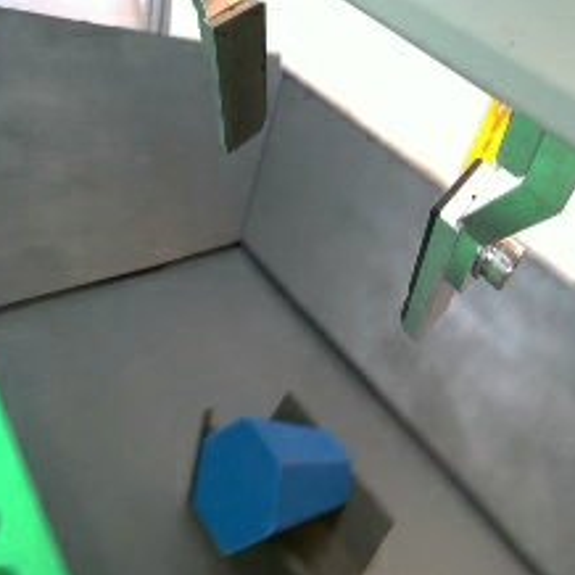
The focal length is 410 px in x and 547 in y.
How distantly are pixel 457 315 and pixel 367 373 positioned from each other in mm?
111

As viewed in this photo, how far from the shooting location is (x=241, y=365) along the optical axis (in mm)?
428

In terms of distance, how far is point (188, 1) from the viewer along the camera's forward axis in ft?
2.976

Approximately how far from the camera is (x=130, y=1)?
3.162 feet

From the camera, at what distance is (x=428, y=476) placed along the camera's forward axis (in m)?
0.408

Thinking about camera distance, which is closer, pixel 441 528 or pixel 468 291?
pixel 441 528

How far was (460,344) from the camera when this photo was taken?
1.460 feet

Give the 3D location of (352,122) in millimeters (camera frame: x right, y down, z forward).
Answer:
(90, -172, 575)

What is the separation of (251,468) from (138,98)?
15.17 inches

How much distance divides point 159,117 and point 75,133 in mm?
100

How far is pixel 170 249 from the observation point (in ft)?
1.610

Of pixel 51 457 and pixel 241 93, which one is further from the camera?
pixel 51 457

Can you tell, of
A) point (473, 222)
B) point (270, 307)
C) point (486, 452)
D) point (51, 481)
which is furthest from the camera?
point (270, 307)

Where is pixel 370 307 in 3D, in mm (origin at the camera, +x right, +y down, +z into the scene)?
(98, 18, 486)

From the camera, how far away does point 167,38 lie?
1.670 feet

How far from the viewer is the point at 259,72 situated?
0.150 m

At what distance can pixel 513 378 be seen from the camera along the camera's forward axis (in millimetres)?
420

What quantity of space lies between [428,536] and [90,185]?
0.417 m

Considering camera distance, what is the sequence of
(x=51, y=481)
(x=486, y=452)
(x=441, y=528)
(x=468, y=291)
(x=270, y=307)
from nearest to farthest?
(x=51, y=481), (x=441, y=528), (x=486, y=452), (x=468, y=291), (x=270, y=307)

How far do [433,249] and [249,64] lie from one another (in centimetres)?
8.2

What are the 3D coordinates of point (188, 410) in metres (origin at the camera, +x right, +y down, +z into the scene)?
(-0.089, 0.083, 0.371)

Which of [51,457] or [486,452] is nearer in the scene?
[51,457]
